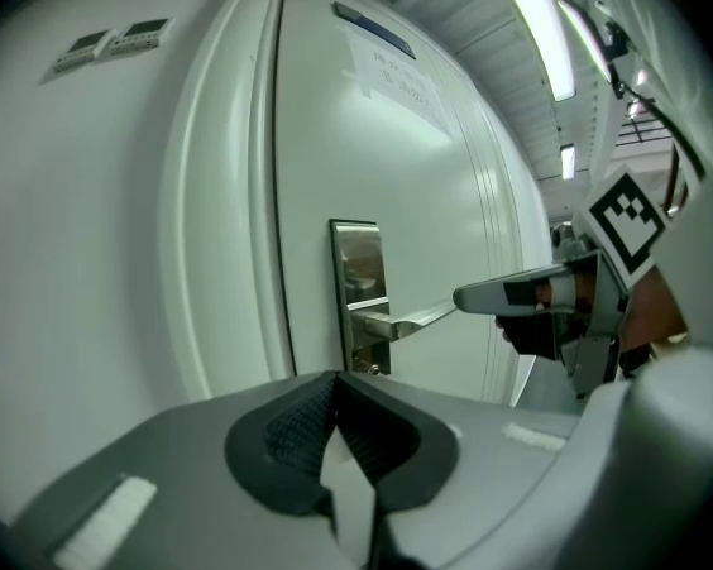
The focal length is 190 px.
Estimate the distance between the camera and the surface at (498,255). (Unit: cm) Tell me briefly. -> Approximately 54.7cm.
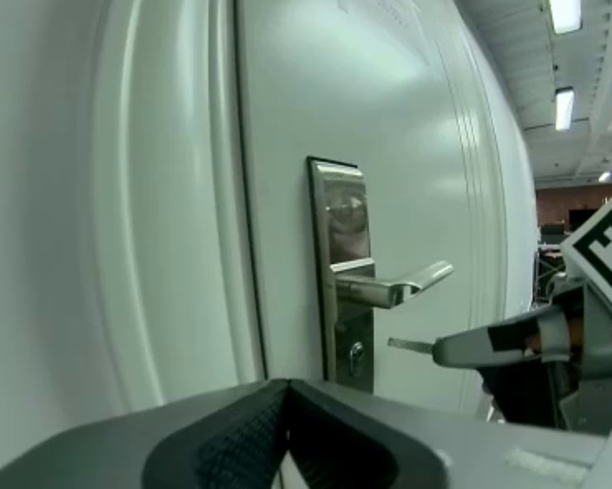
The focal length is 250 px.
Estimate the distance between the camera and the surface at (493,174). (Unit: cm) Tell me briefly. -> Approximately 73.7cm.
